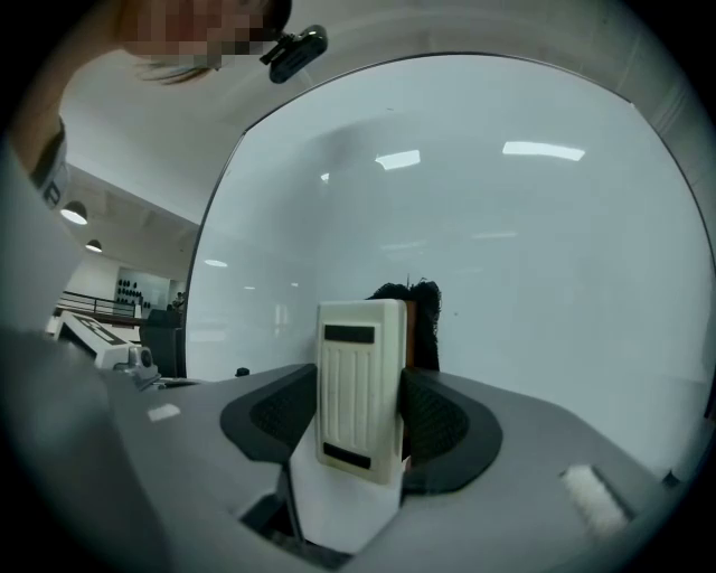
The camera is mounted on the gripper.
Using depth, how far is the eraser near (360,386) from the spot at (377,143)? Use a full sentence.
Between the eraser near (360,386) and the spot at (377,143), the distance is 8.2 in.
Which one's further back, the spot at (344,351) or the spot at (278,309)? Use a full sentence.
Of the spot at (344,351) and the spot at (278,309), the one sitting further away is the spot at (278,309).
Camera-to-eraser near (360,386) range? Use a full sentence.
The depth of the eraser near (360,386) is 3.1 in.
